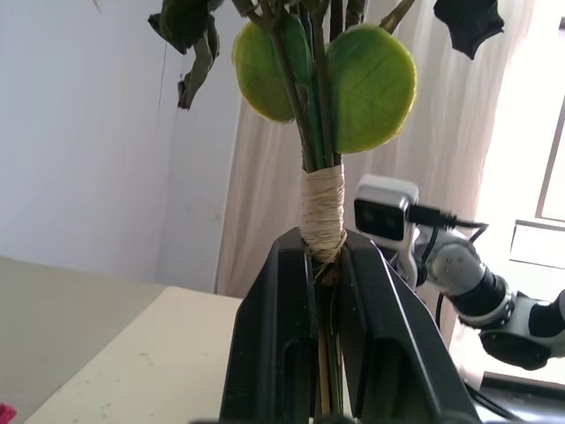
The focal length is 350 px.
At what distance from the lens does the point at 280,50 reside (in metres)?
0.08

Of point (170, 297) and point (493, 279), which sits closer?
point (493, 279)

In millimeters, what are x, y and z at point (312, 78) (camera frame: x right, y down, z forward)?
(7, -32, 79)

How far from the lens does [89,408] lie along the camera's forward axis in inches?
14.69

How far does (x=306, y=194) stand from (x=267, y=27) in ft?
0.13

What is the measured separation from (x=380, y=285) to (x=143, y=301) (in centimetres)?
67.0

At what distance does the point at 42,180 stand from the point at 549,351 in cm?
101.2

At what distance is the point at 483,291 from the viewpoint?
1.149 feet

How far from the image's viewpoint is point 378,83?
3.03 inches

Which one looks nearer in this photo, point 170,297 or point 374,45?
point 374,45

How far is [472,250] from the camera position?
1.098 ft

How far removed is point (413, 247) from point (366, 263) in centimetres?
25.0

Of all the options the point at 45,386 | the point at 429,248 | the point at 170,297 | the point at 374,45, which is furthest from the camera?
the point at 170,297

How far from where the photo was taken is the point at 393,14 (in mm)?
90

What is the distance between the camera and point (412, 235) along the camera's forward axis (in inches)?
11.21

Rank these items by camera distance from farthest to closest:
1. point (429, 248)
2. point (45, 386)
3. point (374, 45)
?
point (45, 386), point (429, 248), point (374, 45)

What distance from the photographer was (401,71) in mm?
76

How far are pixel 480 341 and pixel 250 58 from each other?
1.358 ft

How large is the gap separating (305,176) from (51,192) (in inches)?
38.96

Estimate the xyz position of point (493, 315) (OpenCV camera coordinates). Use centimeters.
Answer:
(21.7, 10.3, 35.7)

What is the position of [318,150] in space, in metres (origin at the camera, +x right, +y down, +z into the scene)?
(0.008, -0.015, 0.080)

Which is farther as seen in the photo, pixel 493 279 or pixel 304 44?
pixel 493 279

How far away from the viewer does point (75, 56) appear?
2.851ft
